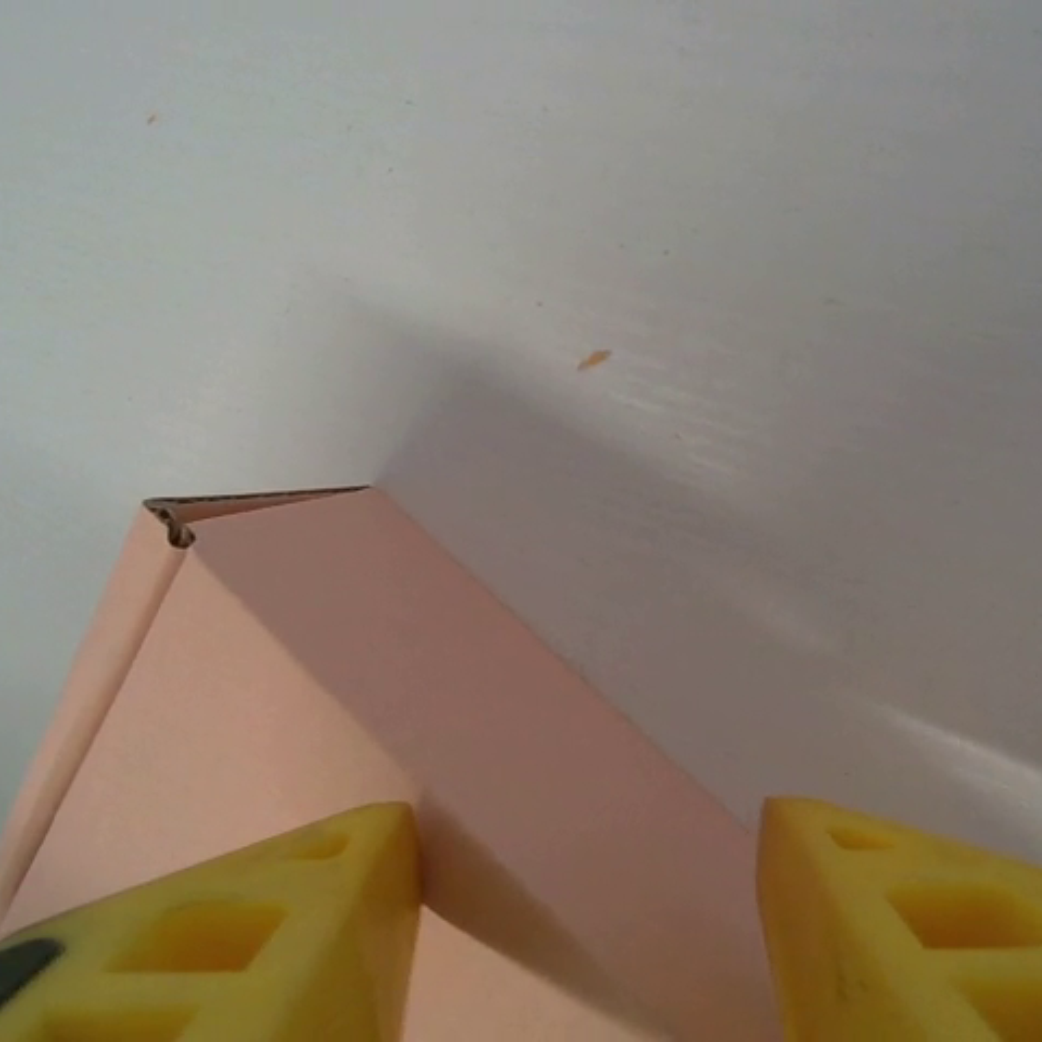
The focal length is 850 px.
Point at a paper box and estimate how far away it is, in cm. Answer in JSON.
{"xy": [287, 663], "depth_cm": 10.1}
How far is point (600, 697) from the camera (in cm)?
12.1
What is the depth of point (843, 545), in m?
0.103
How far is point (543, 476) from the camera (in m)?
0.119
